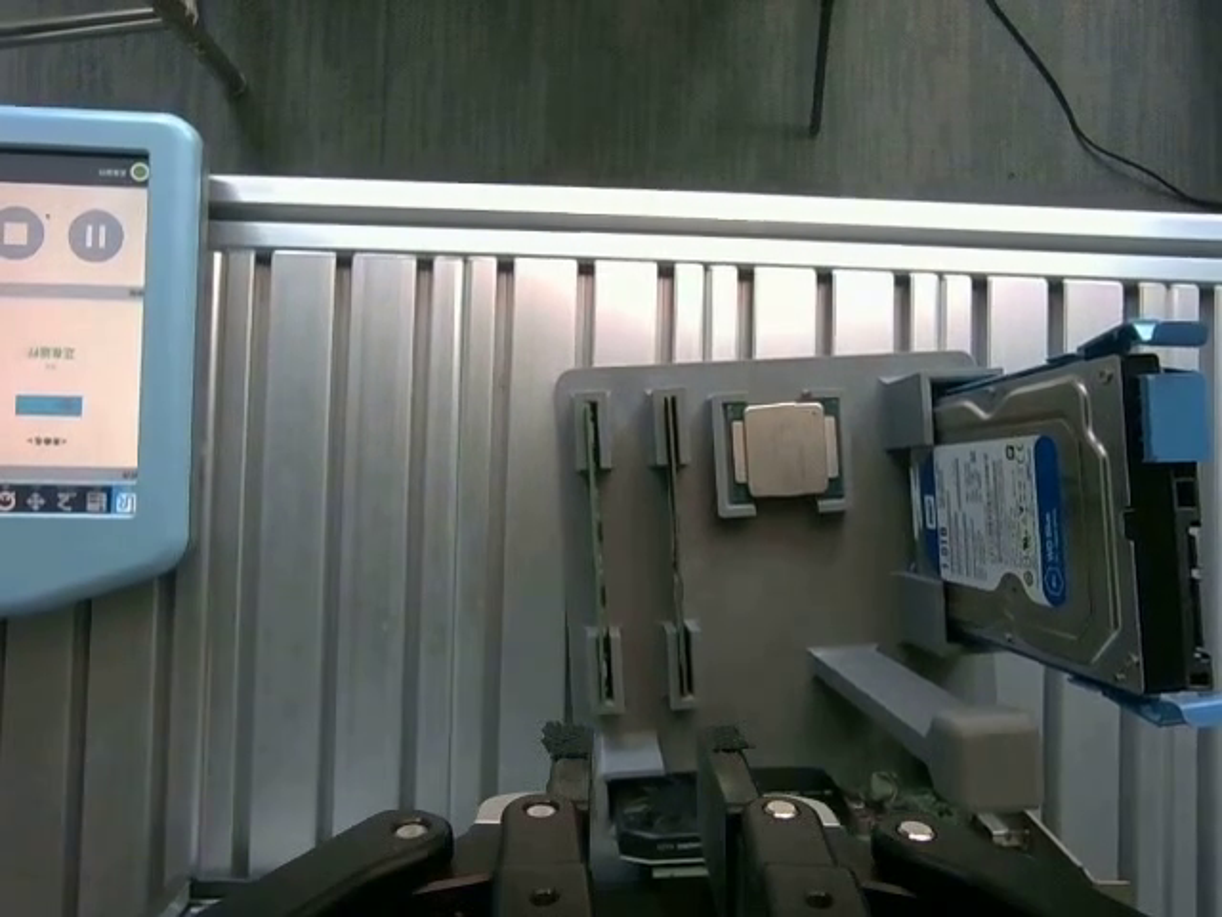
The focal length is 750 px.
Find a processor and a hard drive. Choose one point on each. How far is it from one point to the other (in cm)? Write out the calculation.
Processor: pixel (787, 453), depth ≈ 35.2 cm
Hard drive: pixel (1032, 526), depth ≈ 26.4 cm
Difference across the image ≈ 7.2 cm
Depth difference = 35.2 − 26.4 = 8.8 cm
Total distance = √(difference across the image² + depth difference²) = √(7.2² + 8.8²) = 11.4 cm
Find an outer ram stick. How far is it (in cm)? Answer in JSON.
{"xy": [596, 554], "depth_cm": 34.3}
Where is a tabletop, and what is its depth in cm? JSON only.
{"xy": [384, 575], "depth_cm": 36.4}
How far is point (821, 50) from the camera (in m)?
1.17
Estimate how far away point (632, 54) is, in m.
1.25
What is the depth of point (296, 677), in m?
0.36
